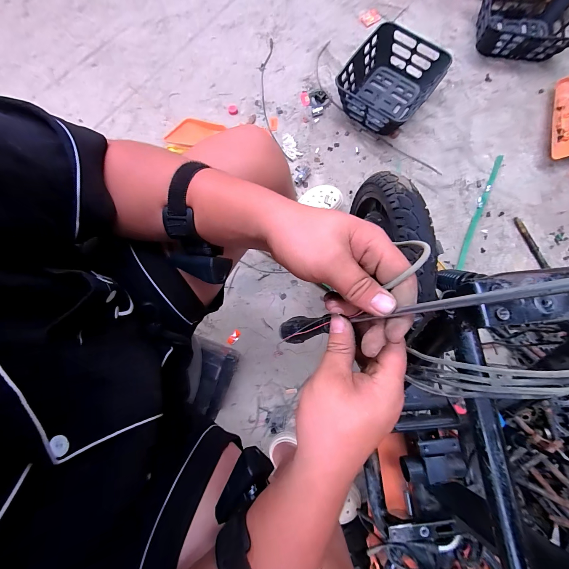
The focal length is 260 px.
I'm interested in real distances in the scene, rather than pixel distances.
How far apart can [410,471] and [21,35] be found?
1879 millimetres

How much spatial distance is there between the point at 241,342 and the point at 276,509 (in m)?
0.63

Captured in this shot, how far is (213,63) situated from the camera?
1.00 m

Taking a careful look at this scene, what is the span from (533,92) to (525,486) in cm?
133.0

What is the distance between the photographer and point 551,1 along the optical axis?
104.0cm

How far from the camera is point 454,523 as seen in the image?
0.45m

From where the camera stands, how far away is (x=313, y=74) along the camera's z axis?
987 mm

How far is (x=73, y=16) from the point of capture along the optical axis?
39.16 inches

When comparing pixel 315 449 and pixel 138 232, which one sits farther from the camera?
pixel 138 232

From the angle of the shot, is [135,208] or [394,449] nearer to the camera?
[135,208]

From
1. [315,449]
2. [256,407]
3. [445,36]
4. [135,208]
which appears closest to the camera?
[315,449]

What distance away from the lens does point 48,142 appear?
223 mm

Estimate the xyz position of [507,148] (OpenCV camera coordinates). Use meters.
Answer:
(0.799, -0.488, 0.948)

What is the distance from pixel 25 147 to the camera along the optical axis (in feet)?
0.66

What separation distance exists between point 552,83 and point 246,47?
1.17m

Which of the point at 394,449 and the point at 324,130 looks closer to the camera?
the point at 394,449

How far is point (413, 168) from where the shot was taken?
92.6cm

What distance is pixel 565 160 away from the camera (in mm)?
944

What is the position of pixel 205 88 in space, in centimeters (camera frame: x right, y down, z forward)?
(-29.4, -72.8, 98.0)

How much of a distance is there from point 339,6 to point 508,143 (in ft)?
2.85

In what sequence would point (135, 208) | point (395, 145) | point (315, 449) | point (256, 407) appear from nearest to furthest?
point (315, 449)
point (135, 208)
point (256, 407)
point (395, 145)

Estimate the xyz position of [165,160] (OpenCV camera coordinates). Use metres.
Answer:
(-0.122, -0.128, 0.271)

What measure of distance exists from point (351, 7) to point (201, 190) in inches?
54.77
